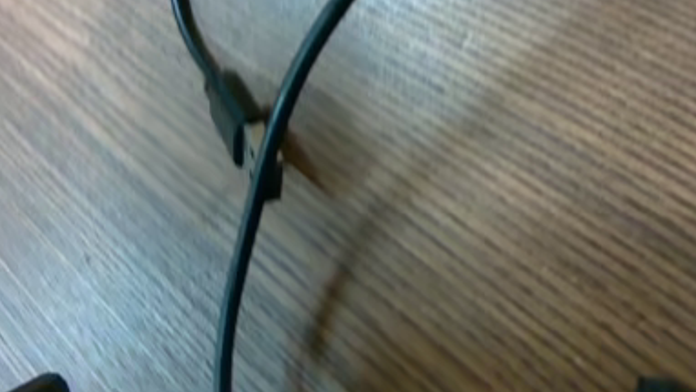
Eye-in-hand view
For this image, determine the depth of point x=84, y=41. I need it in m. Maybe 0.164 m.
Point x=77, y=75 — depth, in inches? 6.5 in, roughly.
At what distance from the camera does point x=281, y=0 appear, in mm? 139 mm.
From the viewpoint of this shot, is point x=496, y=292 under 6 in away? Yes
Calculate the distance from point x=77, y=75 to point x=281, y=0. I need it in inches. It comes to 2.6 in.
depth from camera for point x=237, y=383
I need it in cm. Maybe 13.1 cm.
